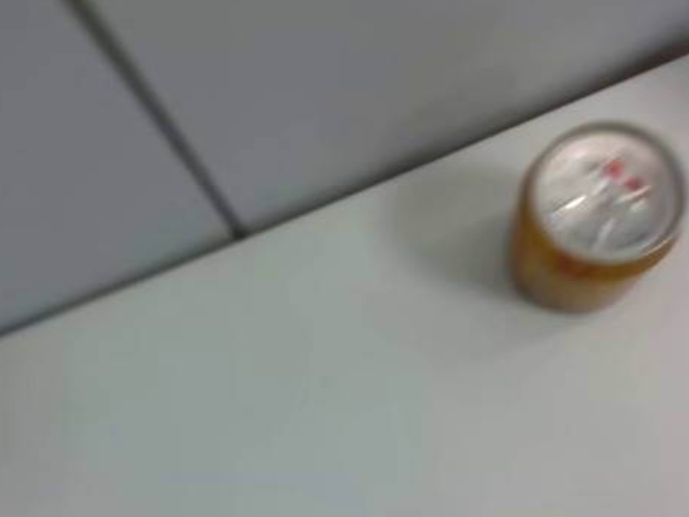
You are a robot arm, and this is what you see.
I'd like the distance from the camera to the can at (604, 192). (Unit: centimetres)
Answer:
About 37.0 cm
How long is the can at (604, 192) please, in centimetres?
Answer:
About 8.5 cm
